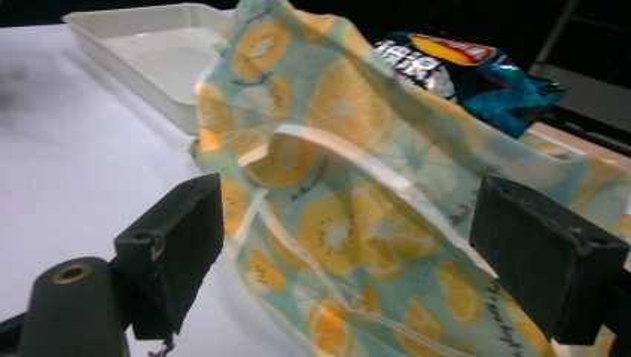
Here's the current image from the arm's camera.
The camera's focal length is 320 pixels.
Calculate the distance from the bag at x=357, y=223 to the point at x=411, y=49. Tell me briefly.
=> The estimated distance from the point at x=411, y=49 to the bag at x=357, y=223 is 5.8 inches.
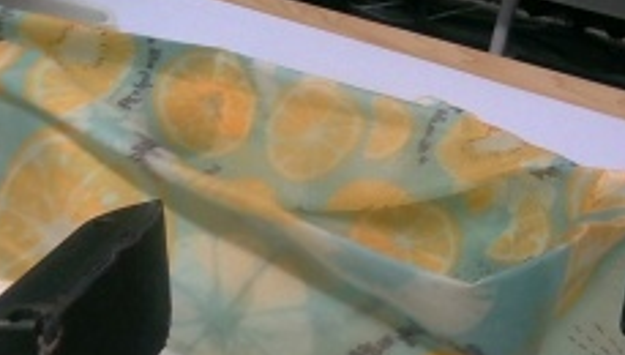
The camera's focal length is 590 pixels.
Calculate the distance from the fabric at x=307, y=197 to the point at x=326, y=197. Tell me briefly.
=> The estimated distance from the point at x=326, y=197 to the fabric at x=307, y=197 is 0.3 inches.
